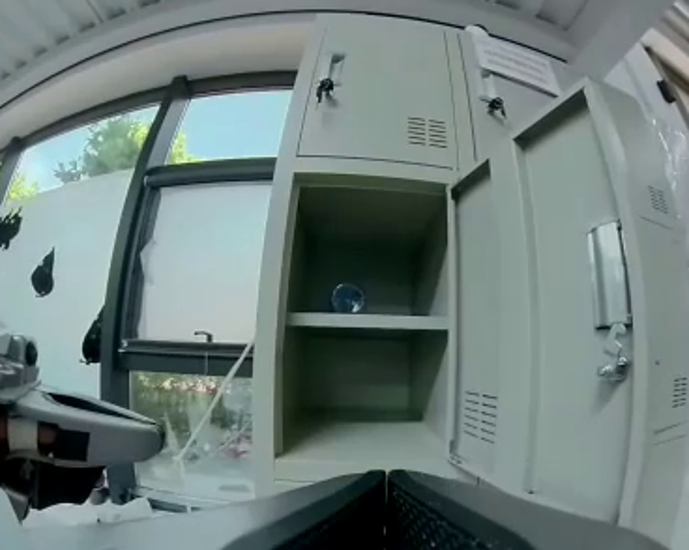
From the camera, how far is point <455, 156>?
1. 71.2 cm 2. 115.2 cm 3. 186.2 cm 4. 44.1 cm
4.
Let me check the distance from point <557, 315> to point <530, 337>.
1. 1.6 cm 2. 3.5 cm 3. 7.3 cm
2.
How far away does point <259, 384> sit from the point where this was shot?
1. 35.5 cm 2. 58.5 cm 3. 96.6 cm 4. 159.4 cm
1.
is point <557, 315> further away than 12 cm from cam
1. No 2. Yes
2.
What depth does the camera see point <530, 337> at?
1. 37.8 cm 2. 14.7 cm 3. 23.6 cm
3.
